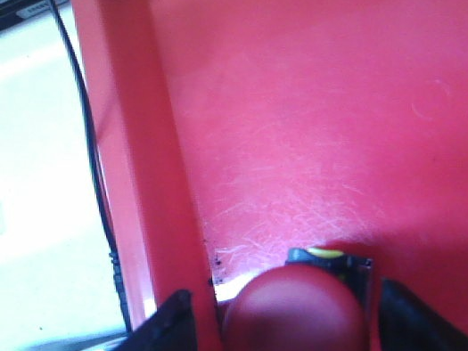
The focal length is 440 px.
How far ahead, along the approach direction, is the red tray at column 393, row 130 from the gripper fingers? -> 0.088 metres.
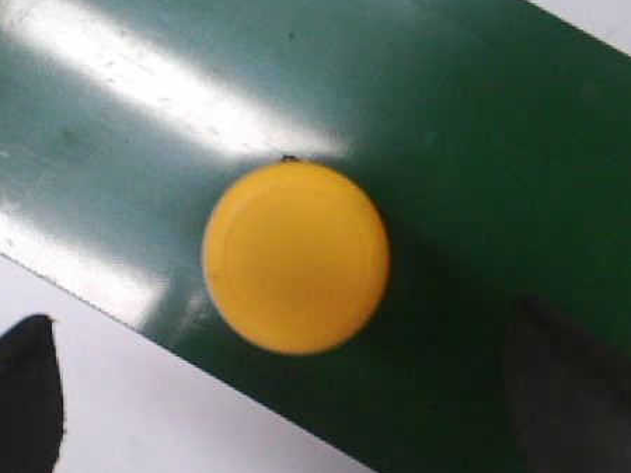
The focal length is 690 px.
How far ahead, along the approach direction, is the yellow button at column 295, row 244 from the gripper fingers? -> 0.037 metres.
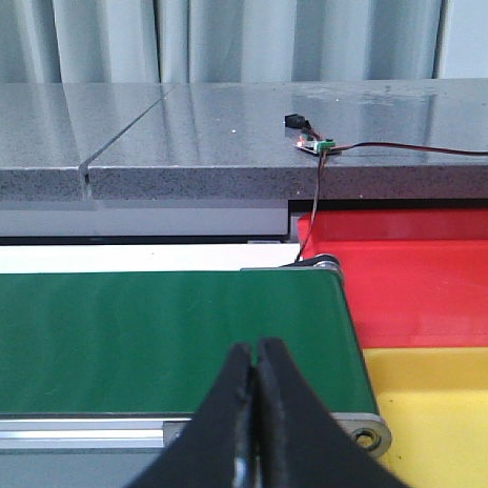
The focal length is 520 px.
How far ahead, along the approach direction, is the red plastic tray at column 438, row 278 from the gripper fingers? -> 0.378 metres.
